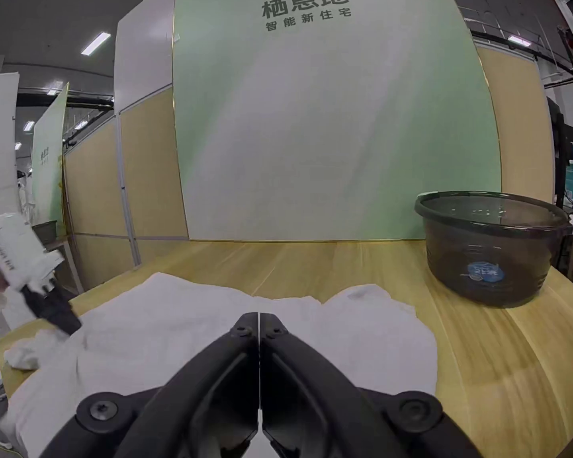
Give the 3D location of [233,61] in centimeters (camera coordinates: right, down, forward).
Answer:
(-16.9, -58.7, 63.0)

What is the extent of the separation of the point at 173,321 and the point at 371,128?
678 millimetres

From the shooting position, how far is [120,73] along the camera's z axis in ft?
2.544

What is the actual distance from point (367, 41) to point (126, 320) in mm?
950

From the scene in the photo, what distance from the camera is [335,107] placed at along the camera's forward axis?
598 millimetres

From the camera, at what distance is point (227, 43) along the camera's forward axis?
61.6 cm

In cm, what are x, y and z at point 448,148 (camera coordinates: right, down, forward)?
(48.1, -22.6, 53.2)

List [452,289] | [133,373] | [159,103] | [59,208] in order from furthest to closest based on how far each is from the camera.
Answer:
[59,208] → [159,103] → [452,289] → [133,373]

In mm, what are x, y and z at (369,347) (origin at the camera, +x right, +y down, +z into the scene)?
(111, 153, 258)

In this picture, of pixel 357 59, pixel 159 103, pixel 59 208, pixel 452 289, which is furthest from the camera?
pixel 59 208

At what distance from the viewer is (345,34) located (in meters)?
0.522

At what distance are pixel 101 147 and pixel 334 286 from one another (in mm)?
1355

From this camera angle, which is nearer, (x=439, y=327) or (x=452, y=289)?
(x=439, y=327)

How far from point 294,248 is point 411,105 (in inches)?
22.01

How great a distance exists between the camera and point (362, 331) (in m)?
0.290

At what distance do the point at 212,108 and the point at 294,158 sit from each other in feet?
1.167

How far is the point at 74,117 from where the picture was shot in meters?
3.648

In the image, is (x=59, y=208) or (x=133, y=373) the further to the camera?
(x=59, y=208)

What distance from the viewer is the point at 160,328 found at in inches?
12.42

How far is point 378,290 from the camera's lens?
1.245 feet

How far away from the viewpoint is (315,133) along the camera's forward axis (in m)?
0.633

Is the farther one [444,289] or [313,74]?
[313,74]

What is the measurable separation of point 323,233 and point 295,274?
0.224 m
